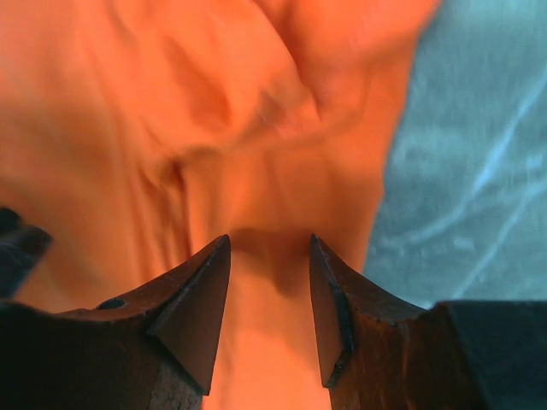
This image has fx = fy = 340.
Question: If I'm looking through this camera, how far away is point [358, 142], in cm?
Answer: 12.9 cm from the camera.

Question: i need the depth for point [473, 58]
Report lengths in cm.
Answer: It's about 11.7 cm away.

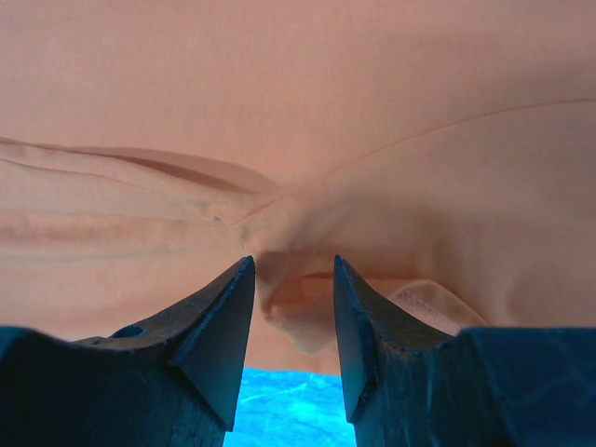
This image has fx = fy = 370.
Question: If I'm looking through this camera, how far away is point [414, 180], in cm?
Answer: 16.0 cm from the camera.

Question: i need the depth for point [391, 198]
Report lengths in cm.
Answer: It's about 16.5 cm away.

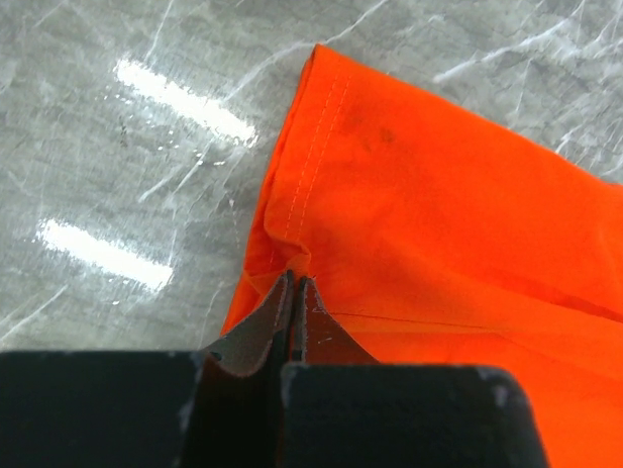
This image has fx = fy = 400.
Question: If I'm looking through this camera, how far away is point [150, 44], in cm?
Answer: 16.5 cm from the camera.

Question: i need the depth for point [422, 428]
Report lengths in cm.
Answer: It's about 3.0 cm away.

